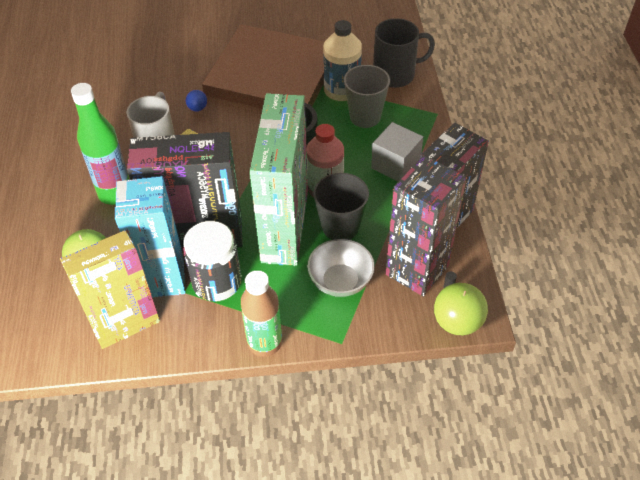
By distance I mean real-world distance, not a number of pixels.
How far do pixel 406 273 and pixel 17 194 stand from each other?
2.250 feet

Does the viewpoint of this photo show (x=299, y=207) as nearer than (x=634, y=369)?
Yes

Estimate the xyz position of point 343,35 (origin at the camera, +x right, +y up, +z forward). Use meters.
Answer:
(0.042, 0.364, 1.388)

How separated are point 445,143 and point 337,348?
348mm

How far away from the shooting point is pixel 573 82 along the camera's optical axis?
8.584ft

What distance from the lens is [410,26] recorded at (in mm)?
1475

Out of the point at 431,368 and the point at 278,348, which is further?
the point at 431,368

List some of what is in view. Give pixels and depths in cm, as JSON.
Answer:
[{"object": "cup", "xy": [341, 199], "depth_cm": 129.0}, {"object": "block", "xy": [396, 151], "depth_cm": 131.5}]

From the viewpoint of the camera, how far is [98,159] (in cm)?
124.5

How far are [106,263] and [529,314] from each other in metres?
1.335

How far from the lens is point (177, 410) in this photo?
1.905m

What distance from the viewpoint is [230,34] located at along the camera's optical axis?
1613 millimetres

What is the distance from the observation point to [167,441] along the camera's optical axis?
73.08 inches

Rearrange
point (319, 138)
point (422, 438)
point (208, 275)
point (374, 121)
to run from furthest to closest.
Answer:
point (422, 438), point (374, 121), point (319, 138), point (208, 275)

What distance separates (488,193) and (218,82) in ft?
3.616

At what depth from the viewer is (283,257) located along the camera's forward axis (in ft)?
4.053

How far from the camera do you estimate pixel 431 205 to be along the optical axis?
3.440 ft

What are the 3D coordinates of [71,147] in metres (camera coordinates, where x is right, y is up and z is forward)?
(-0.451, 0.168, 1.418)
